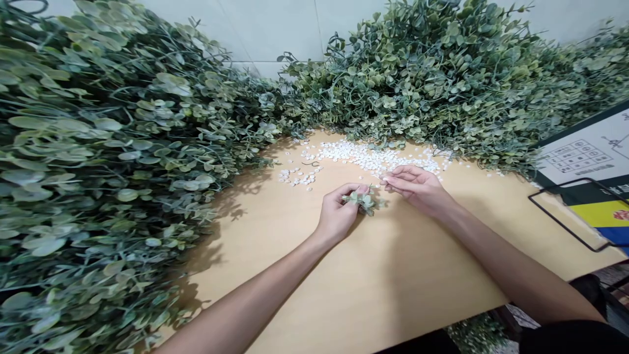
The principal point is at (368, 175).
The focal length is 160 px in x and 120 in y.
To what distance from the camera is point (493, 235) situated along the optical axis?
0.763ft

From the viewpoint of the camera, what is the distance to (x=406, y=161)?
37.3 cm

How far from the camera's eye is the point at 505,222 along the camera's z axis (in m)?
0.305

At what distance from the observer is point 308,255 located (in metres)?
0.210

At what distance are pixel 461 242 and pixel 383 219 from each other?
13.3 centimetres

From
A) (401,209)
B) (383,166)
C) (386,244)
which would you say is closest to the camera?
(386,244)

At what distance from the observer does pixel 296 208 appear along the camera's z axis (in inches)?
11.40

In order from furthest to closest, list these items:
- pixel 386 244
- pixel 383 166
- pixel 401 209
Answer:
pixel 383 166 > pixel 401 209 > pixel 386 244

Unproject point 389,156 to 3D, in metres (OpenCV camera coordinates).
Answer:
(0.050, -0.059, 0.380)

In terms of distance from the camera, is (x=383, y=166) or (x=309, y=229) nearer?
(x=309, y=229)

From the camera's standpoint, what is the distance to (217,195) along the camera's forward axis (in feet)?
0.997

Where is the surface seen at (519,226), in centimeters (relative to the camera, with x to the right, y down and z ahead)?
(28.5, 12.9, 30.1)

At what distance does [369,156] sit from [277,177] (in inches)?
8.11

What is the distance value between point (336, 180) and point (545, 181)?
1.484 feet

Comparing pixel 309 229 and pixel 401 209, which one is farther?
pixel 401 209

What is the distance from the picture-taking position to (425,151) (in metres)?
0.401

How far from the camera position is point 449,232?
26.9 cm

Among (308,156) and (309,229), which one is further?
(308,156)

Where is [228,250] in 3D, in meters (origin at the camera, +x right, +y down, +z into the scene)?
(-0.219, 0.155, 0.248)

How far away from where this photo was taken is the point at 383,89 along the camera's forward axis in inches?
13.51

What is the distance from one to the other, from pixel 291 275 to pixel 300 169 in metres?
0.238

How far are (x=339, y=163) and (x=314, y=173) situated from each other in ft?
0.201

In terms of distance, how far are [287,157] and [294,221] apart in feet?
0.625
